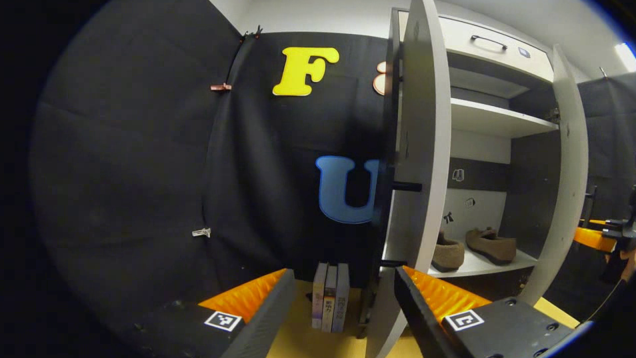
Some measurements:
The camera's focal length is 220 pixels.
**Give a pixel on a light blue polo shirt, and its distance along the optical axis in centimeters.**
I can't see the light blue polo shirt here.

**Work out how far the point at (307, 104) is from the camera's viewpoint. Roughly is fine.**
roughly 94 centimeters

